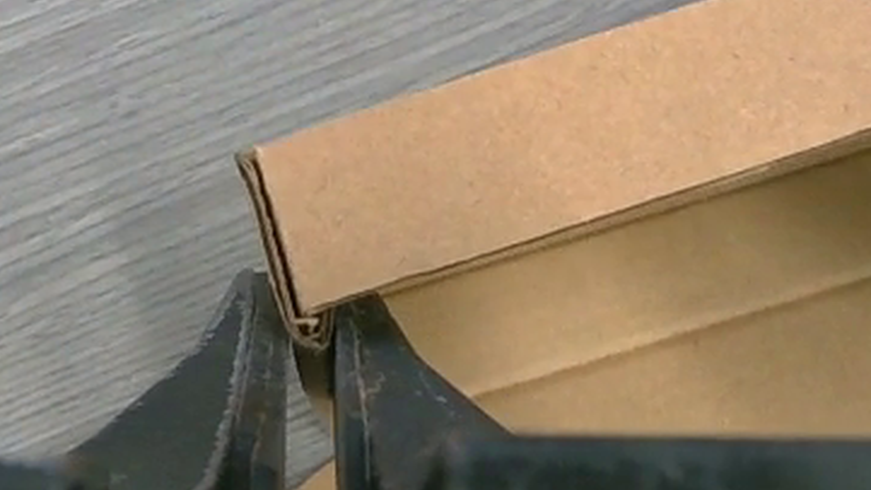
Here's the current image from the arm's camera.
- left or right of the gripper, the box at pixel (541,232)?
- right
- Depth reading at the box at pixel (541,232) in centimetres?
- 11.4 cm
